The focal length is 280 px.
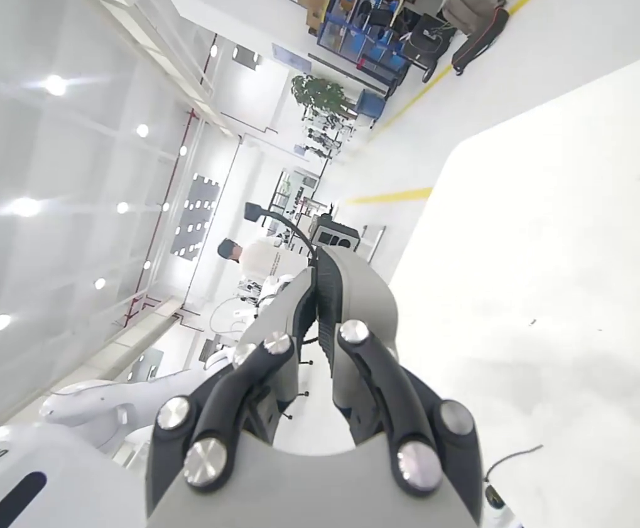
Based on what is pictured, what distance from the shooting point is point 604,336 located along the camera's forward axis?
0.31m

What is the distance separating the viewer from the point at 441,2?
10.214 feet

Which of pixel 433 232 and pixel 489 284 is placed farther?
pixel 433 232

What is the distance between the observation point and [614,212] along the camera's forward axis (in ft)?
1.14

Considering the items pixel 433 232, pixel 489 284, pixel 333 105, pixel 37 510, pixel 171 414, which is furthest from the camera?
pixel 333 105

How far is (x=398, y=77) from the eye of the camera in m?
4.49

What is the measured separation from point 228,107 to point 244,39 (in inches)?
88.94

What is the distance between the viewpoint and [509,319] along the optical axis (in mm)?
423

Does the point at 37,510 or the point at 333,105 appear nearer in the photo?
the point at 37,510

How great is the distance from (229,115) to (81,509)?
7777 mm

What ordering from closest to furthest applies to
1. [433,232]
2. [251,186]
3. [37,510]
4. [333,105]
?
[37,510] → [433,232] → [333,105] → [251,186]

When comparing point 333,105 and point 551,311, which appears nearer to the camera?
point 551,311

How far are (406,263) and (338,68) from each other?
4.96 meters

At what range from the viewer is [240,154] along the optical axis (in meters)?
6.97

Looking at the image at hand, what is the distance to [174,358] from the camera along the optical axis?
6.85 meters

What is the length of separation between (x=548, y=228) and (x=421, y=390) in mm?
474

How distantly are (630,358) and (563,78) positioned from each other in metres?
1.77

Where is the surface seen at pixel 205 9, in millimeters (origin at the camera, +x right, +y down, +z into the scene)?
(-1741, -3848, 4215)

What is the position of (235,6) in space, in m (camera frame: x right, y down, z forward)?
(-1.261, -3.821, 4.143)

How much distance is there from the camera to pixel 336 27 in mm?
4180

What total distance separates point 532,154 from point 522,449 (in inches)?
18.57

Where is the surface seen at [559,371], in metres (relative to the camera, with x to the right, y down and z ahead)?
(0.281, 0.127, 0.334)

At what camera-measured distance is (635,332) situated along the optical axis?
11.20 inches
